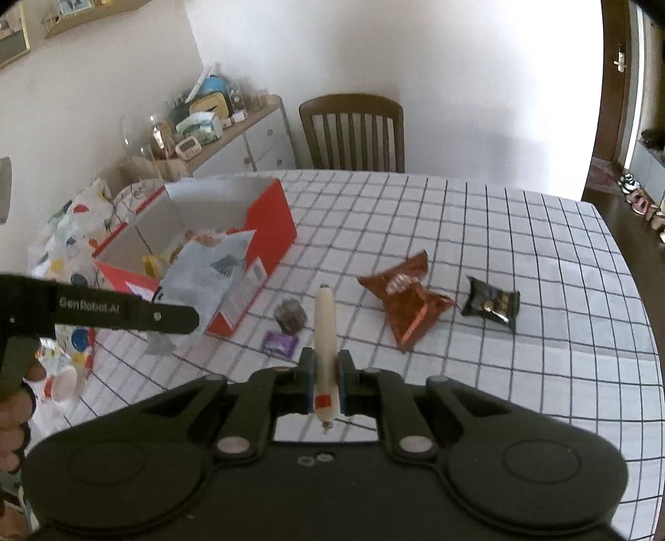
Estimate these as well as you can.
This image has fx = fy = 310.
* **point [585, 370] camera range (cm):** 24
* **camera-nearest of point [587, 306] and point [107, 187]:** point [587, 306]
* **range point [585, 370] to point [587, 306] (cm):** 10
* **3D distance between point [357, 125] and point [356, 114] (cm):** 4
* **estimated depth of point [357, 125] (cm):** 107
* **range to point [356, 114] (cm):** 104
